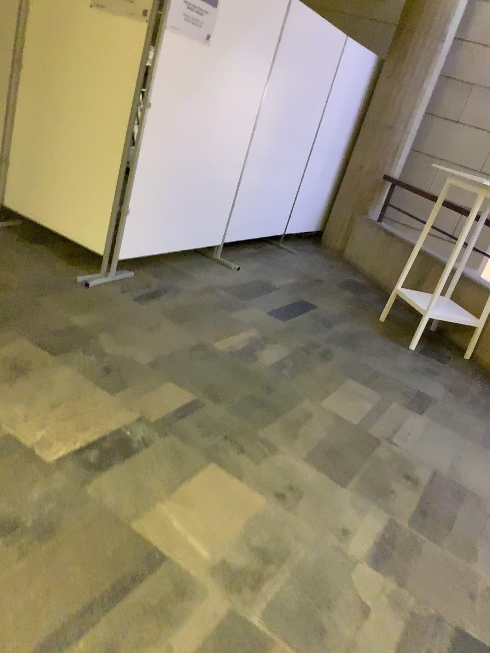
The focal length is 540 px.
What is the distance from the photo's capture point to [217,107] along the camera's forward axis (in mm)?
3527

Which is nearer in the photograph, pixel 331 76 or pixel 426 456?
pixel 426 456

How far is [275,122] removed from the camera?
430 centimetres

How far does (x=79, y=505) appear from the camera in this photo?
165 cm

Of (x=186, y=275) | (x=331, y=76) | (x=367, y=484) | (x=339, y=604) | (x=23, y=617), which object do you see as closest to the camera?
(x=23, y=617)

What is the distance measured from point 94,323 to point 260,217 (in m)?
2.40

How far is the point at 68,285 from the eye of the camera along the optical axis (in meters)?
3.11

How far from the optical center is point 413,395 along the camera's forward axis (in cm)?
310

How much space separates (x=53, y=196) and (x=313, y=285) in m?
2.17

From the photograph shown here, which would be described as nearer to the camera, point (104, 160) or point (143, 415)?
point (143, 415)

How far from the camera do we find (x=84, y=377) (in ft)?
7.53

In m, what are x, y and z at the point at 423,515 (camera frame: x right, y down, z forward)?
(0.69, 0.76, 2.10)

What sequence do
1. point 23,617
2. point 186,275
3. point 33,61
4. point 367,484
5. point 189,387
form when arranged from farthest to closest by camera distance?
point 186,275 → point 33,61 → point 189,387 → point 367,484 → point 23,617

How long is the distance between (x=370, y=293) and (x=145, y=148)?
253 centimetres

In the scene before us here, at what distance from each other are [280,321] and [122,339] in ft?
3.97

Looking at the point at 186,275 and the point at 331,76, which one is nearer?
the point at 186,275

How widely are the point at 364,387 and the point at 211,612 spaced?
5.84 ft

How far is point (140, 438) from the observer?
2.03m

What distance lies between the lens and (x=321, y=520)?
1.90 meters

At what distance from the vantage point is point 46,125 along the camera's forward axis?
334cm

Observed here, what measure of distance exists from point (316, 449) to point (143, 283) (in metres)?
1.70

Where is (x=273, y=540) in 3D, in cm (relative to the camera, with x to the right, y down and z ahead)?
(9, 71, 174)

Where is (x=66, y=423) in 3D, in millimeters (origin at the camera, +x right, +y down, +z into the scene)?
(-654, 382, 1991)
